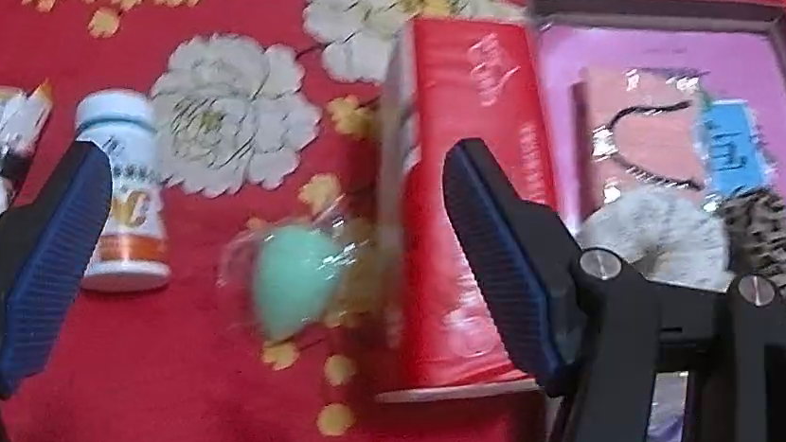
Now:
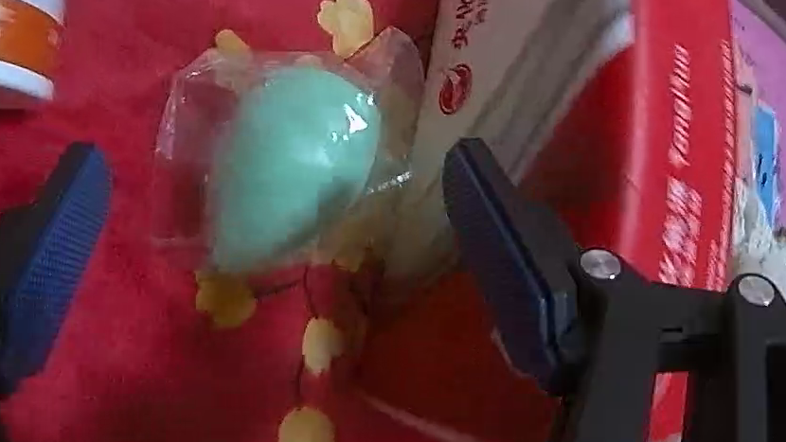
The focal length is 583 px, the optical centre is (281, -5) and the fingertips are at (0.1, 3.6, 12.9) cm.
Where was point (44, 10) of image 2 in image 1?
[153, 235]
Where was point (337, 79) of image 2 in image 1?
[319, 226]
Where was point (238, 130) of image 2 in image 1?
[266, 265]
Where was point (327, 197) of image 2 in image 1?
[326, 290]
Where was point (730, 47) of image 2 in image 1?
[540, 125]
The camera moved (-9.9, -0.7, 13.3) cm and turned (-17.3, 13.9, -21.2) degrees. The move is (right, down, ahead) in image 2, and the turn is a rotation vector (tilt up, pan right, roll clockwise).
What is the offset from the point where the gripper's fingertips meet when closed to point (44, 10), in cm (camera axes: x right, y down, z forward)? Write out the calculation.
Match in image 1: (153, 235)
Lens distortion: too large to triangulate
Depth ~ 13.6 cm
Right of the camera ~ -5.9 cm
Down from the camera ~ 0.4 cm
From the fingertips = (right, down, depth) - fingertips = (-5.9, 0.4, 13.6) - (0.1, 3.6, 12.9) = (-6.0, -3.2, 0.7) cm
Would closing now pinch that exact spot? no
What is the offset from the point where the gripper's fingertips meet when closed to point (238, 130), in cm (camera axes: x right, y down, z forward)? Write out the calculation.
Match in image 1: (266, 265)
Lens distortion: too large to triangulate
Depth ~ 14.5 cm
Right of the camera = (x - centre x) * depth / focal length = (238 - 281) * 14.5 / 583 = -1.1 cm
Down from the camera = (y - centre y) * depth / focal length = (130 - (-5)) * 14.5 / 583 = 3.4 cm
From the fingertips = (right, down, depth) - fingertips = (-1.1, 3.4, 14.5) - (0.1, 3.6, 12.9) = (-1.2, -0.2, 1.6) cm
Would closing now pinch that exact spot? no
